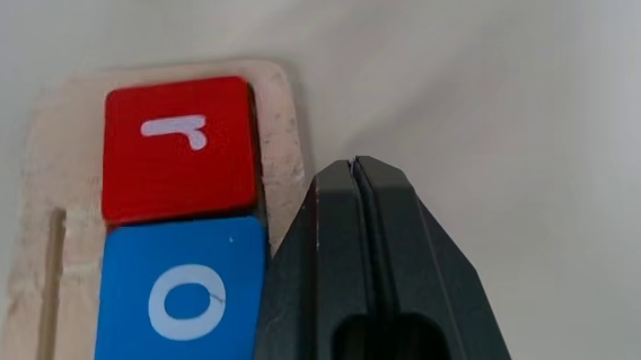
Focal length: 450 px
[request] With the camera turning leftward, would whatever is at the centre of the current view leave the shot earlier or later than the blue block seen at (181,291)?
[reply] Earlier
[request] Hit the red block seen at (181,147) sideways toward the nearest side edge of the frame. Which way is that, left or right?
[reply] Left
